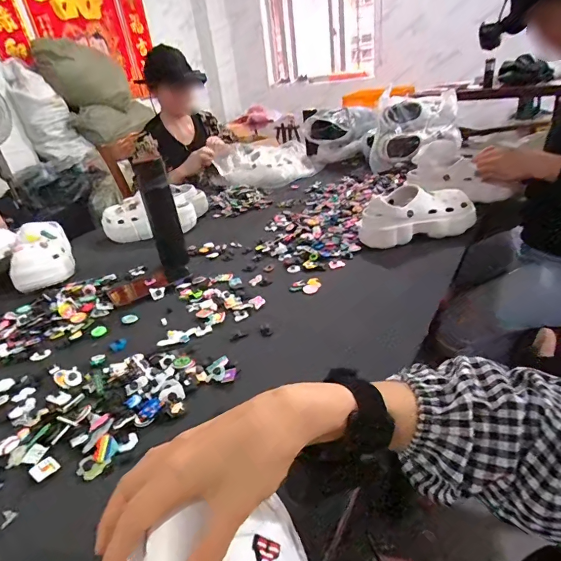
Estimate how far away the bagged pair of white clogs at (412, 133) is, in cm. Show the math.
Endpoints: (372, 141), (462, 141)
Actual span ≈ 30.7 cm
Span in the image = 462 - 372 = 90 px
Focal length ≈ 380 px
Depth = focal length · actual span / span in the image = 380 · 30.7 / 90 = 129.6 cm
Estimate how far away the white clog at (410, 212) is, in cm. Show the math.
Endpoints: (358, 224), (473, 203)
Actual span ≈ 26.2 cm
Span in the image = √((473 - 358)² + (224 - 203)²) = 117 px
Depth = focal length · actual span / span in the image = 380 · 26.2 / 117 = 85.1 cm
